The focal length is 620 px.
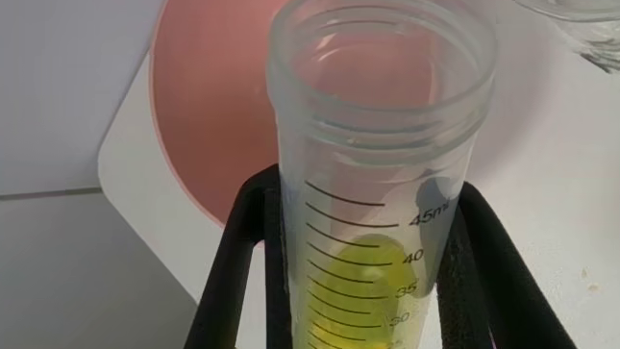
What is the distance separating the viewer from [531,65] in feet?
0.95

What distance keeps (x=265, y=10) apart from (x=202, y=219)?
14.1 cm

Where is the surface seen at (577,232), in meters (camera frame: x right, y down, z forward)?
(0.121, 0.026, 0.281)

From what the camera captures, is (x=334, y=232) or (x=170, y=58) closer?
(x=334, y=232)

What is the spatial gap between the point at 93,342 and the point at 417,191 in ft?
1.98

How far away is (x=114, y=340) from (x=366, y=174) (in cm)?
62.9

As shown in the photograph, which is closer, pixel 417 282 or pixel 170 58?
pixel 417 282

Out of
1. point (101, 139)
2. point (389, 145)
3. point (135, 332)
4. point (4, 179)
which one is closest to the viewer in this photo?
point (389, 145)

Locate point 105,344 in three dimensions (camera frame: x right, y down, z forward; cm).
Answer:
(-21.8, 18.1, 64.8)

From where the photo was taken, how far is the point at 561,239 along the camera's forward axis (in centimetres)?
28.4

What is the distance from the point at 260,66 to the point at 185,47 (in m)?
0.04

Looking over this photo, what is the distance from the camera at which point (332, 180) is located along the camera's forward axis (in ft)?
0.32

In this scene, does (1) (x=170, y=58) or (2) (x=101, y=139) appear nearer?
(1) (x=170, y=58)

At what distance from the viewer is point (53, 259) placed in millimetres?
475

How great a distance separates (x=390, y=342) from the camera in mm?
123

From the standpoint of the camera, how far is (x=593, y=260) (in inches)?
10.91

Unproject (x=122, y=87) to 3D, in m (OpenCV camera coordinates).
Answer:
(-0.123, -0.057, 0.412)

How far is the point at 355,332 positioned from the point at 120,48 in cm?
31.5

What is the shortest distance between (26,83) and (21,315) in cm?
22.9

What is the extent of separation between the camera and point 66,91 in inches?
14.82

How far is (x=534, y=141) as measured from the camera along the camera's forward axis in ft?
0.95

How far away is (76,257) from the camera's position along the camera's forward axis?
1.628ft

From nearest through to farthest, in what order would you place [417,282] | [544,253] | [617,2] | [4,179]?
[417,282], [617,2], [544,253], [4,179]
